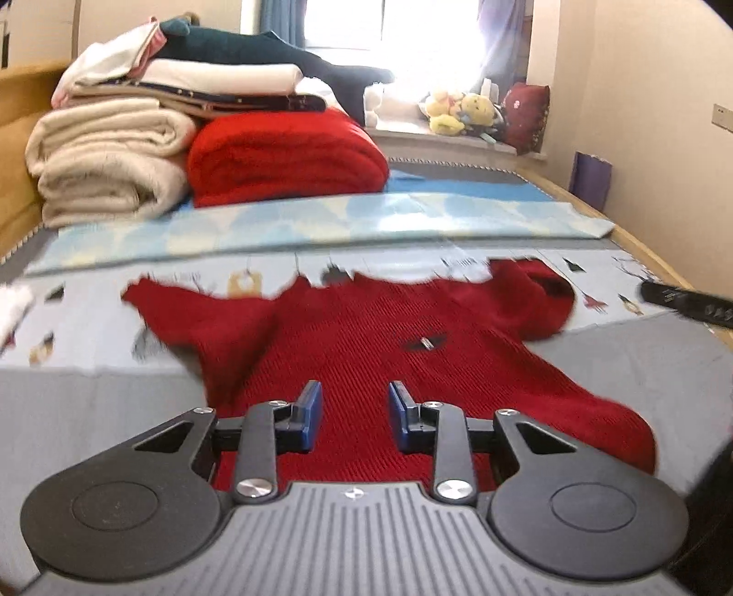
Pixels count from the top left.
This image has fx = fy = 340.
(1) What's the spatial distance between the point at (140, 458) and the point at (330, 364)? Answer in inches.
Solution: ~16.5 in
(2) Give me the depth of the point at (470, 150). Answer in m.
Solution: I'd estimate 1.472 m.
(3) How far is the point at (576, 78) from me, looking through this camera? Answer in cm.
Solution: Around 121.1 cm.
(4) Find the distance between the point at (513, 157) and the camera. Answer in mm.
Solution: Around 1508 mm.
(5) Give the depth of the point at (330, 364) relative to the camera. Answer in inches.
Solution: It's 18.9 in away.
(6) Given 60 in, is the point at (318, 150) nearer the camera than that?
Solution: yes
